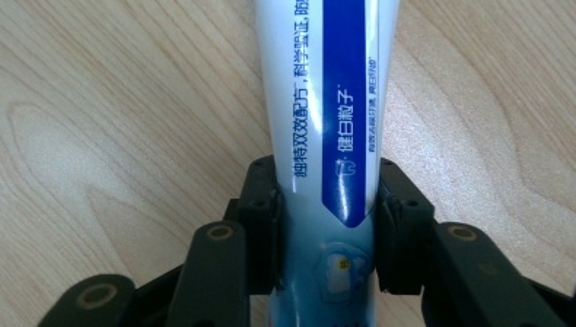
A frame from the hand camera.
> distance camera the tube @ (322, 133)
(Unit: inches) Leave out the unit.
2.9
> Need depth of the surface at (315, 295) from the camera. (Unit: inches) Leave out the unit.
3.0
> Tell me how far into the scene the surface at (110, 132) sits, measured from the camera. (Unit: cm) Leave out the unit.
11.9
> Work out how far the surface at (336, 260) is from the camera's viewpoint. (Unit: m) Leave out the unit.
0.075
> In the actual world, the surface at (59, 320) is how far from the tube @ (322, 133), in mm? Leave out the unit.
59
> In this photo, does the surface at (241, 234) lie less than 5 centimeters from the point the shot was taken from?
No
